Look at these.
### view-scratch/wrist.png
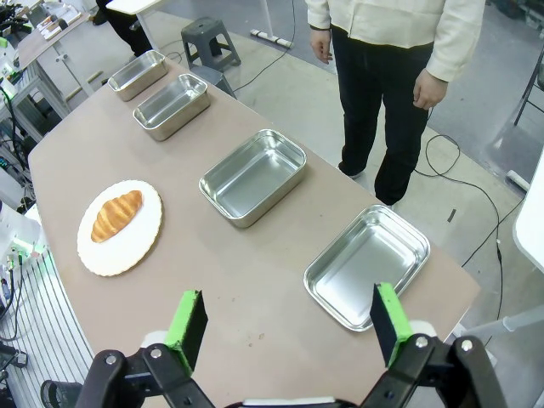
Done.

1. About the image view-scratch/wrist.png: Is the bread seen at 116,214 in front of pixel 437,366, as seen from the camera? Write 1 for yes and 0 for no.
0
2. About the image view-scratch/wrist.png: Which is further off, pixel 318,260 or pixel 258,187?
pixel 258,187
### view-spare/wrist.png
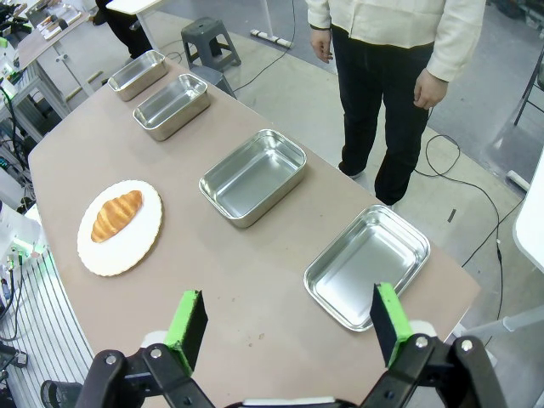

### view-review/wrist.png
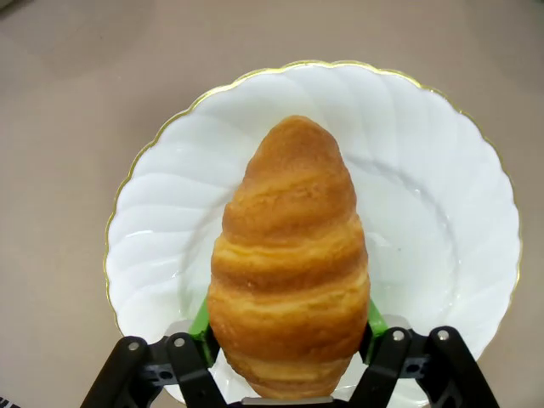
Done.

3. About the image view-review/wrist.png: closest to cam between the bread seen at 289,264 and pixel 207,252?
the bread seen at 289,264
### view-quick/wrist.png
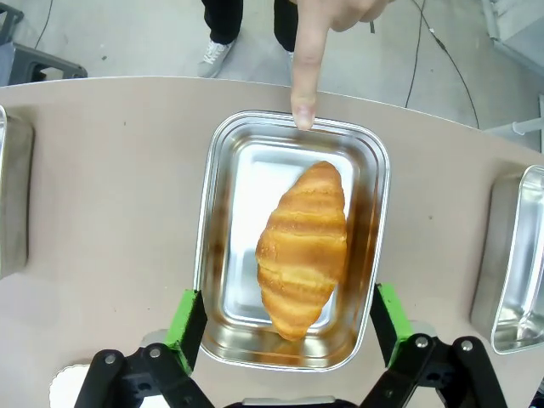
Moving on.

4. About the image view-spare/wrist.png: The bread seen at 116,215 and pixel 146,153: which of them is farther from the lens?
pixel 146,153
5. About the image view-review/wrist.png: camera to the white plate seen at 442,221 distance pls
~5.0 inches
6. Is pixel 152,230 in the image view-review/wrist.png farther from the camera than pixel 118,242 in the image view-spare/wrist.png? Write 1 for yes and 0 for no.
0
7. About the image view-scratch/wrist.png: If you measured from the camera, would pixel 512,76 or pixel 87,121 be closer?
pixel 87,121
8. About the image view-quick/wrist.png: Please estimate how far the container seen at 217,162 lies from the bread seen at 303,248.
~3.4 inches
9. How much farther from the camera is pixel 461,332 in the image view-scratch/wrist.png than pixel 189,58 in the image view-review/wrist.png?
38.0 inches
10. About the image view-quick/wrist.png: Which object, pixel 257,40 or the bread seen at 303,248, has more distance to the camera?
pixel 257,40
